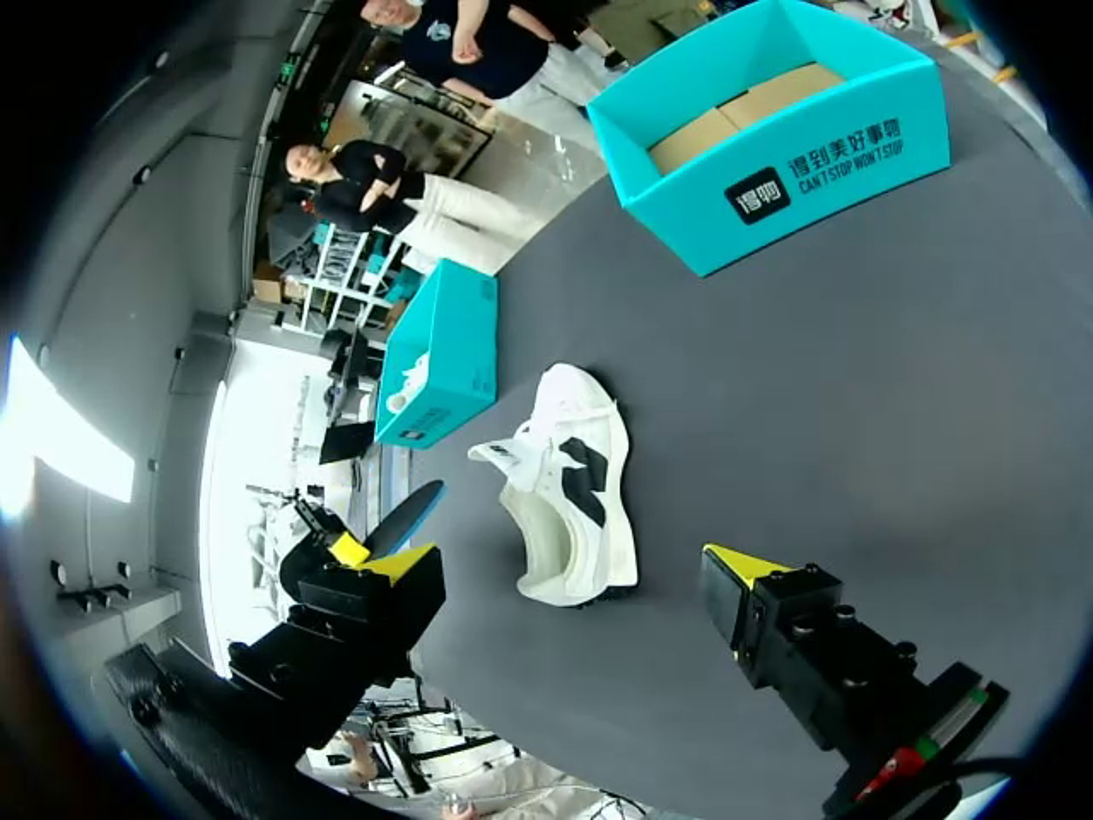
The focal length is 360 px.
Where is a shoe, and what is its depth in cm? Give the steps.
Location: (564, 460)
Edge pixels: (506, 508), (621, 465)
Size in pixels = √((621 - 506)² + (508 - 465)²) = 123 px
Real size ≈ 13.5 cm
Depth = focal length × real size / size in pixels = 360 × 13.5 / 123 = 39.5 cm
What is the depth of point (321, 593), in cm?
6.1
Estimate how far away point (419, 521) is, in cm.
27.6
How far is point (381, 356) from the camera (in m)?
3.574
